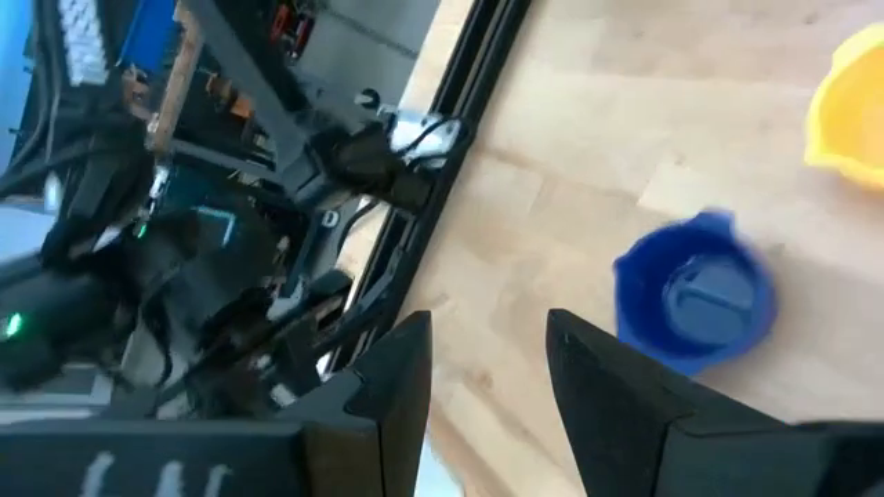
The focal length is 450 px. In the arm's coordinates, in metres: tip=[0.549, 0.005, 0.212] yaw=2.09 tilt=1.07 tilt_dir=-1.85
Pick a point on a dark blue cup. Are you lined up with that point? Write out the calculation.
Dark blue cup: pixel (691, 293)
Where the gripper would land if lowered straight down: (781, 365)
Error right in the picture ≈ -0.034 m
Error up in the picture ≈ 0.044 m
Picture right, in the arm's axes = (cos(yaw), sin(yaw)) = (cos(2.09), sin(2.09)) = (-0.496, 0.868)
Picture up, in the arm's axes = (-sin(yaw), cos(yaw)) = (-0.868, -0.496)
Move = error right * picture right + error up * picture up = -0.034 * (-0.496, 0.868) + 0.044 * (-0.868, -0.496) = (-0.021, -0.051) m
New position = tip + move = (0.549, 0.005) + (-0.021, -0.051) = (0.528, -0.046) m
Distance to move = sqrt((-0.021)^2 + (-0.051)^2) = 0.055 m
Lined up (within 0.02 m)? 0.055 >= 0.02, so no
